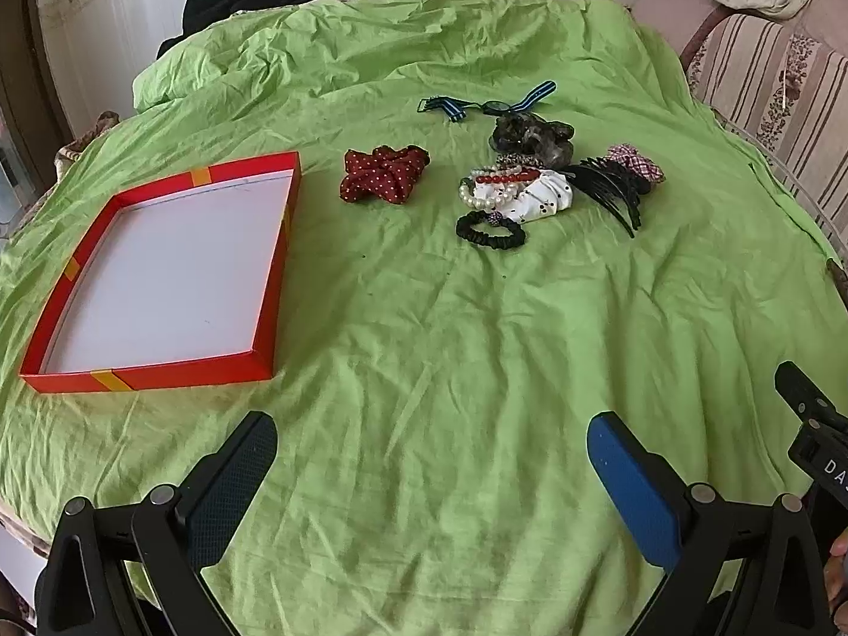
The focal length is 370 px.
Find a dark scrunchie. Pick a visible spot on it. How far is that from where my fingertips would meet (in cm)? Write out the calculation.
Where the fingertips would meet: pixel (433, 403), depth ≈ 13.1 cm
Dark scrunchie: pixel (464, 227), depth ≈ 30.3 cm
Forward = object depth - fingertip depth = 30.3 - 13.1 = 17.2 cm
Right of the fingertips ≈ 2.6 cm
Down from the fingertips ≈ -10.2 cm
Straight-line distance = sqrt(forward^2 + right^2 + down^2) = sqrt(17.2^2 + 2.6^2 + (-10.2)^2) = 20.2 cm
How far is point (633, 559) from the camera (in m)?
0.137
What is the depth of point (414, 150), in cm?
34.0
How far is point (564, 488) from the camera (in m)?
0.167
